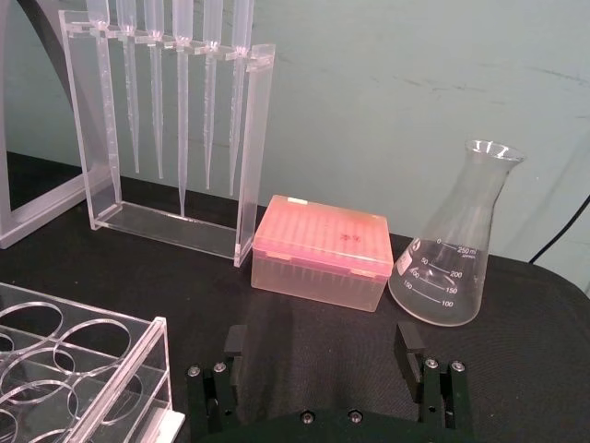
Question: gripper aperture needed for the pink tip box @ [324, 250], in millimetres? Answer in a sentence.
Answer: To fit around the pink tip box @ [324, 250], the fingers should spread 115 millimetres.

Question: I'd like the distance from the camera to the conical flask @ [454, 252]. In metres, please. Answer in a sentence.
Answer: From where the picture was taken, the conical flask @ [454, 252] is about 0.291 metres away.

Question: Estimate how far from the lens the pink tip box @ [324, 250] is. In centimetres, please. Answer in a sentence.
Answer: In this image, the depth of the pink tip box @ [324, 250] is roughly 29.7 centimetres.

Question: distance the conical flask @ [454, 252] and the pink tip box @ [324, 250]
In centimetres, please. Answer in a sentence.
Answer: The 3D distance between the conical flask @ [454, 252] and the pink tip box @ [324, 250] comes to 10.5 centimetres.

